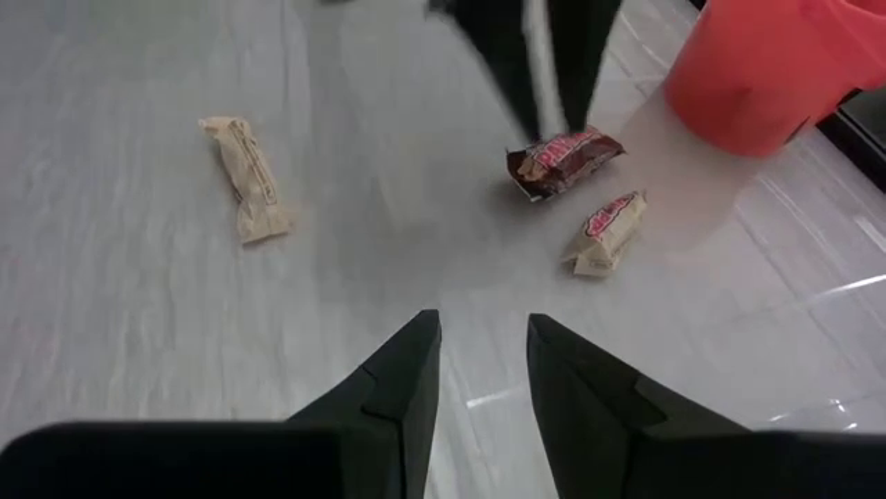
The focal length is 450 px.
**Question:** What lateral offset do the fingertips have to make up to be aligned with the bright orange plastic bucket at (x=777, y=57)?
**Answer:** 203 millimetres to the right.

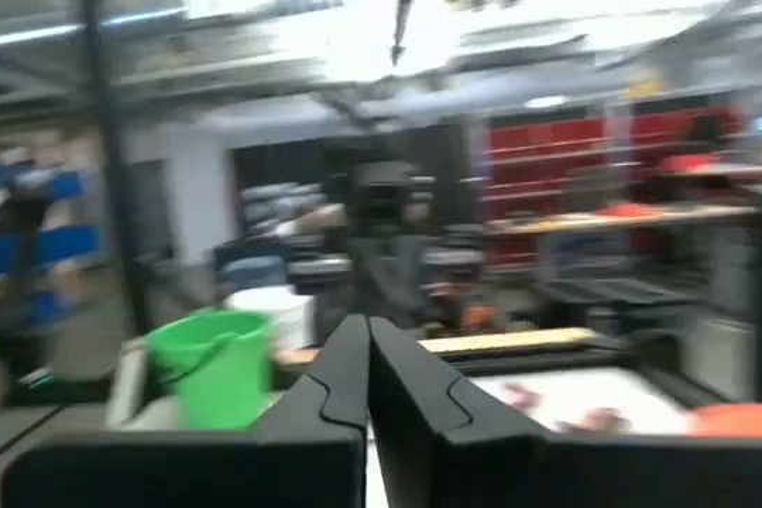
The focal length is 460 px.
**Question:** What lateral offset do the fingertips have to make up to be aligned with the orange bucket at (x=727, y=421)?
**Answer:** 276 millimetres to the right.

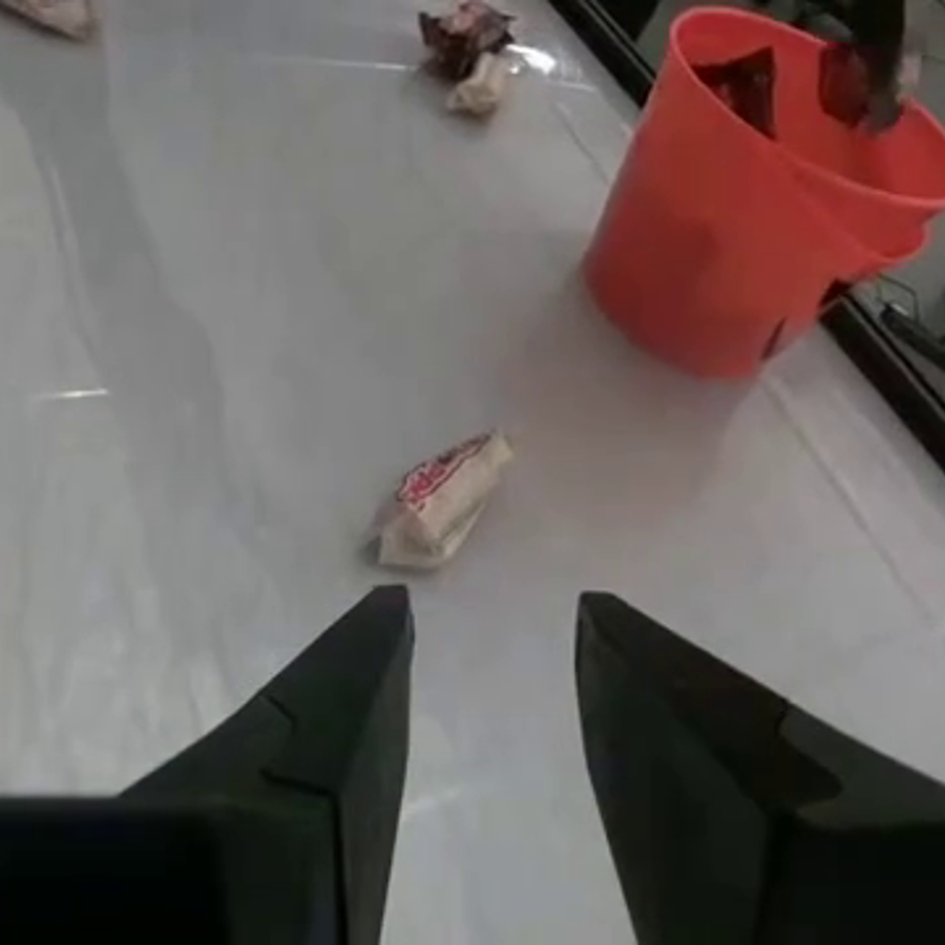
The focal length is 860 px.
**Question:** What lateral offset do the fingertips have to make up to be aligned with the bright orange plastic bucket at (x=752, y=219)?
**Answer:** 122 millimetres to the right.

